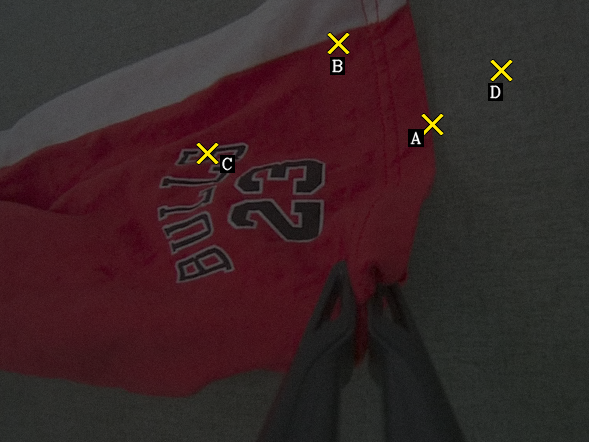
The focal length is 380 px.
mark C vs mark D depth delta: 2.8 centimeters
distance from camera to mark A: 14.9 centimeters
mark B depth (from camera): 15.4 centimeters
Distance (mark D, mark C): 12.5 centimeters
